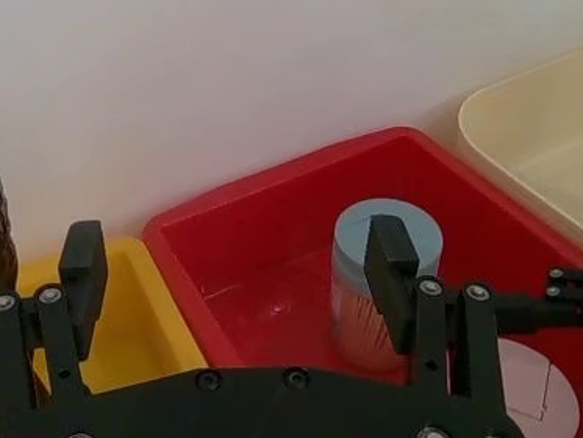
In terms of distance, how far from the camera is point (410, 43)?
1.211 feet

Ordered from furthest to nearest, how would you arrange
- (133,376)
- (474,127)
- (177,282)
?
1. (474,127)
2. (133,376)
3. (177,282)

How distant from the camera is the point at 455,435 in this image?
10.8 centimetres

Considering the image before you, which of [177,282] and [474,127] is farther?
[474,127]

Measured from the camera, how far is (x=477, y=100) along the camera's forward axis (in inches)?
16.26

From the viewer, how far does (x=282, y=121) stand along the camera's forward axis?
13.88 inches

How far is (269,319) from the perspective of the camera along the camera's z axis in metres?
0.368

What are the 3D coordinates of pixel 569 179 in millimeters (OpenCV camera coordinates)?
(201, -30, 470)

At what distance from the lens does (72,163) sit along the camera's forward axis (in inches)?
11.65

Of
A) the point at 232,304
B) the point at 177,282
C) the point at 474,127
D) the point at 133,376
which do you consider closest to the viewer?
the point at 177,282

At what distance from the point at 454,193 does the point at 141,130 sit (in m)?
0.180

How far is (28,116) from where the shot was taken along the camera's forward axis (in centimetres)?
26.9

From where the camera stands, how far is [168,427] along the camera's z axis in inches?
4.12

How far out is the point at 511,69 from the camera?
0.434 metres

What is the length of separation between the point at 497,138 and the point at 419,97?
2.97 inches

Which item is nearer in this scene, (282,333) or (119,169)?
(119,169)

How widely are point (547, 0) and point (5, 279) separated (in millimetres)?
374

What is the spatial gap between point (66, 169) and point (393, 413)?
0.765 ft

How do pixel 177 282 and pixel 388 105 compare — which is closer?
pixel 177 282

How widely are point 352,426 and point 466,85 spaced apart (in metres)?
0.352

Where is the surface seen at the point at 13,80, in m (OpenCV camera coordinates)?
(-0.122, -0.061, 0.255)

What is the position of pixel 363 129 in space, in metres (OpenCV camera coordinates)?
(0.044, -0.057, 0.392)

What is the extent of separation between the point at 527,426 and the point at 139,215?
212mm
